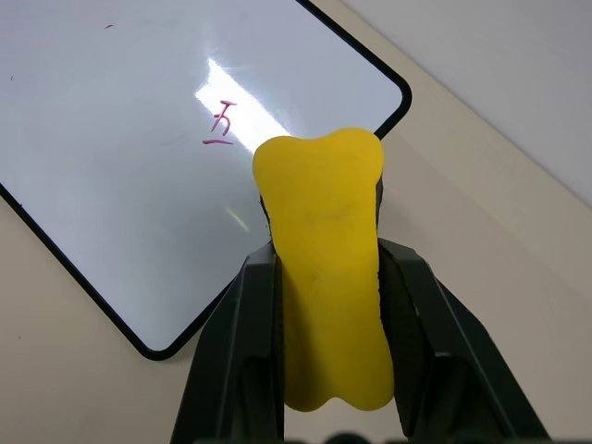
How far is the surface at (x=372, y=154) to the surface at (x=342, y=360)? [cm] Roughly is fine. 5cm
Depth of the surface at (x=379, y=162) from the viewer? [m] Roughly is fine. 0.09m
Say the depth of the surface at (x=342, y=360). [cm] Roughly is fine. 8cm
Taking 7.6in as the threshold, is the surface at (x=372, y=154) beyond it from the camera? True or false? false
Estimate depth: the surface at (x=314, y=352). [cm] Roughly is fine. 8cm
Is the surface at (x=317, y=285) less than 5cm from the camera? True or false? false
